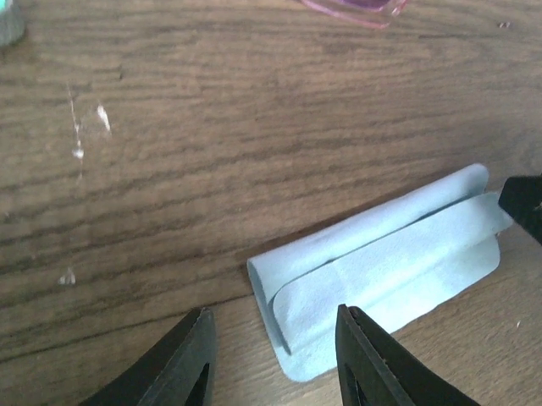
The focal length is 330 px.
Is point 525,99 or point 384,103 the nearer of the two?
point 384,103

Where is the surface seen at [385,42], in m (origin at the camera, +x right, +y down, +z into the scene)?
(0.066, -0.097, 0.196)

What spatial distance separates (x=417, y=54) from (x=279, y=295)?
170 millimetres

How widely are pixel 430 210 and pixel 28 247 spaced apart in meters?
0.17

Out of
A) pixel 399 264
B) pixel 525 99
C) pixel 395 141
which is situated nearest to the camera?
pixel 399 264

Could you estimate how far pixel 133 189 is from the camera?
0.13m

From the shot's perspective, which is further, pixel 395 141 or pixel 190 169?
pixel 395 141

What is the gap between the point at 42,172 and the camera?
0.12 metres

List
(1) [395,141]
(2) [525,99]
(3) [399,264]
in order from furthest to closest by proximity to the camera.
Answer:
1. (2) [525,99]
2. (1) [395,141]
3. (3) [399,264]

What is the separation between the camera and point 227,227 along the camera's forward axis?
5.50 inches

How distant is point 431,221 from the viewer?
0.16 m

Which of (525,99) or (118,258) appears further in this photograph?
(525,99)

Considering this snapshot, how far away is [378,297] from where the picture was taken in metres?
0.14

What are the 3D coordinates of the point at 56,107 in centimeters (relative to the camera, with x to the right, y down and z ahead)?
(-8.6, -3.9, 12.9)

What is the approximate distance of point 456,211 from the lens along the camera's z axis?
0.17 metres

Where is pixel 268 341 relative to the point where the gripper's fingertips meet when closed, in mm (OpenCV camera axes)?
(-3, 20, 39)

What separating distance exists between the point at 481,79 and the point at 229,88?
171 millimetres

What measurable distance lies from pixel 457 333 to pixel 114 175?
0.576 feet

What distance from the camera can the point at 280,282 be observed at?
0.13 m

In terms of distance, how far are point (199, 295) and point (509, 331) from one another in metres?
0.17

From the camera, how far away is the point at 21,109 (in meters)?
0.12

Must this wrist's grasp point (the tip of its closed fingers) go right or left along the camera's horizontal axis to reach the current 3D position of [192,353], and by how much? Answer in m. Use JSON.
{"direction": "left", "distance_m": 0.018}

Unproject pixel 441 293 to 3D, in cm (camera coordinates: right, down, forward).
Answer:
(8.4, 4.4, 16.5)

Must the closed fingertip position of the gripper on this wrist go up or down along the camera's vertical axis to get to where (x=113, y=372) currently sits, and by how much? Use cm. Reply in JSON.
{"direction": "down", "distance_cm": 2.4}

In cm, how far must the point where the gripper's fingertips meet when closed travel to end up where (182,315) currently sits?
4.8

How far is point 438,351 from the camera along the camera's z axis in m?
0.16

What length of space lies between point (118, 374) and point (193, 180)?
77mm
